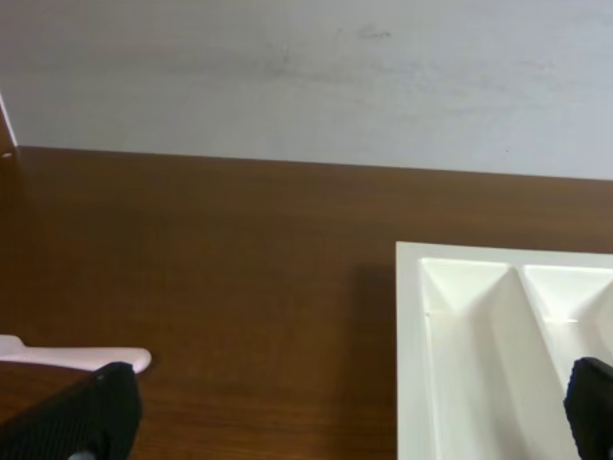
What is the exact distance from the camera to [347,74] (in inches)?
22.00

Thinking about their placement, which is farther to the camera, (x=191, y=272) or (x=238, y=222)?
(x=238, y=222)

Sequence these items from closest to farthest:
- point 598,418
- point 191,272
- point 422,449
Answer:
point 598,418
point 422,449
point 191,272

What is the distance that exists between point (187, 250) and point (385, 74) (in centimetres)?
31.5

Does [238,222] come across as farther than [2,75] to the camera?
No

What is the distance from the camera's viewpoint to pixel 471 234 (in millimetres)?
456

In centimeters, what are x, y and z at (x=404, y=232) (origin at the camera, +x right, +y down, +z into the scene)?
(10.4, 0.2, 46.6)

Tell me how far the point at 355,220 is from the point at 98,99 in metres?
0.40

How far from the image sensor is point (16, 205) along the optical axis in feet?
1.78

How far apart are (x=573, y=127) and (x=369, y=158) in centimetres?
26.4

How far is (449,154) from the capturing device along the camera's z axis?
1.918 feet

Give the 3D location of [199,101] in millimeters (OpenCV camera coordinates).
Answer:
(-137, -169, 610)

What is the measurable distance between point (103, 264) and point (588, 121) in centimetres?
57.3

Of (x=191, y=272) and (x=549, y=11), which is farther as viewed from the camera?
(x=549, y=11)

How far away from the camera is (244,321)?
1.188 ft

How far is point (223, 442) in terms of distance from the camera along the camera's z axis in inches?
10.76

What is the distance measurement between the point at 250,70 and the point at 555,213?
40.8cm

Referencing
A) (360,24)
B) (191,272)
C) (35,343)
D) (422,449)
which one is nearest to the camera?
(422,449)

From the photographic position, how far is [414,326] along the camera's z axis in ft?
0.91

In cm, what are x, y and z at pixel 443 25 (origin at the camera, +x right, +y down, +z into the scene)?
(16.1, -23.9, 51.1)

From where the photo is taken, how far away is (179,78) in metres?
0.60

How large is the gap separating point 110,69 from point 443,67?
42.6 centimetres

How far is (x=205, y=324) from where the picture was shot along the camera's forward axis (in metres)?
0.36
